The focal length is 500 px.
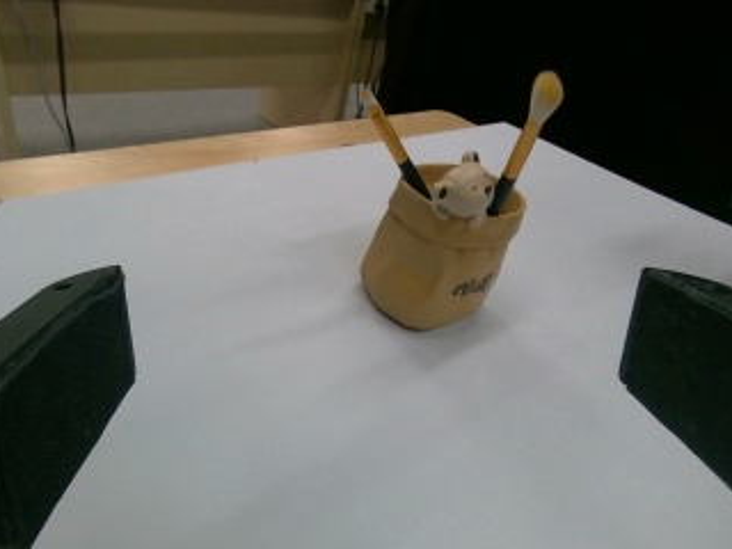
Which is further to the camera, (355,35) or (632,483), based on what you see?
(355,35)

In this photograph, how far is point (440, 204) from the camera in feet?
0.820

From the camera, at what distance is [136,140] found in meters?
1.960

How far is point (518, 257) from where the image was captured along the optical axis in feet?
1.312

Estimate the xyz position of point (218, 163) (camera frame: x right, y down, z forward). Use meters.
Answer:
(-0.141, -0.106, 0.463)

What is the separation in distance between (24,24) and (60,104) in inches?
8.66

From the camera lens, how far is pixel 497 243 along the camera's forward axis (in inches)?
10.97

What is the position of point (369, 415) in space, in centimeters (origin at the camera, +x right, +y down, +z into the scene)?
(0.1, 6.8, 24.0)

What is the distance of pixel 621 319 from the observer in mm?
359

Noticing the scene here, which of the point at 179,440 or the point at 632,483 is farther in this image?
the point at 632,483

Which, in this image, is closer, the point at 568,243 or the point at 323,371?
the point at 323,371

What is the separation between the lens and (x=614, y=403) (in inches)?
11.32

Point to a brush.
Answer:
[524,138]

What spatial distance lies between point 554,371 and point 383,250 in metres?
0.122

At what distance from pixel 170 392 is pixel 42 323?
0.558 feet

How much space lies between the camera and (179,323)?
258 millimetres

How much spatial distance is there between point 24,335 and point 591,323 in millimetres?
346

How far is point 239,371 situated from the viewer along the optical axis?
242mm
